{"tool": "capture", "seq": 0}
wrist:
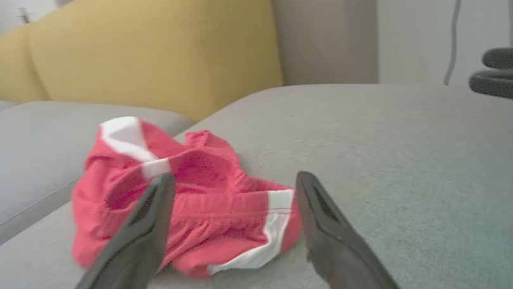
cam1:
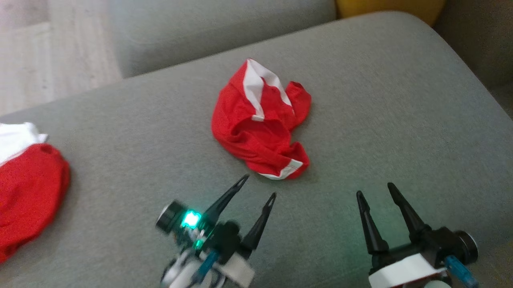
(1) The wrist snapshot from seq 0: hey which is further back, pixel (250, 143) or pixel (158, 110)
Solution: pixel (158, 110)
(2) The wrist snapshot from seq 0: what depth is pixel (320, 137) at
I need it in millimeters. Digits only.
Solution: 387
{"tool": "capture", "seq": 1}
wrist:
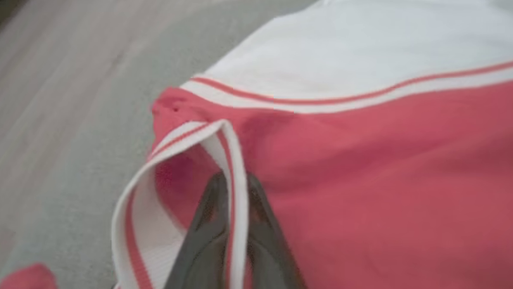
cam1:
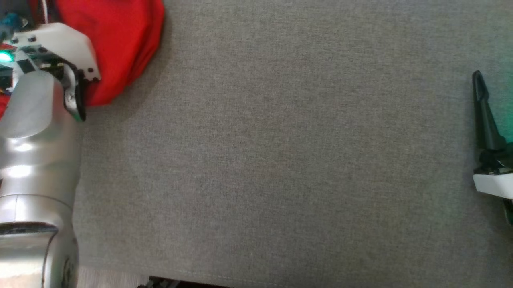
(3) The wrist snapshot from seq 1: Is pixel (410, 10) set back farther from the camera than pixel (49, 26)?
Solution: no
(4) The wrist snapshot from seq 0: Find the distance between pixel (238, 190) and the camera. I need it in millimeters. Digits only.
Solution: 226
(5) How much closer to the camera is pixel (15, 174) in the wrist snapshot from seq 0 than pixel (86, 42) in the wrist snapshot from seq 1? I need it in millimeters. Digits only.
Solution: 487
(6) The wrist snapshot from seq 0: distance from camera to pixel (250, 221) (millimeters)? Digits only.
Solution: 205
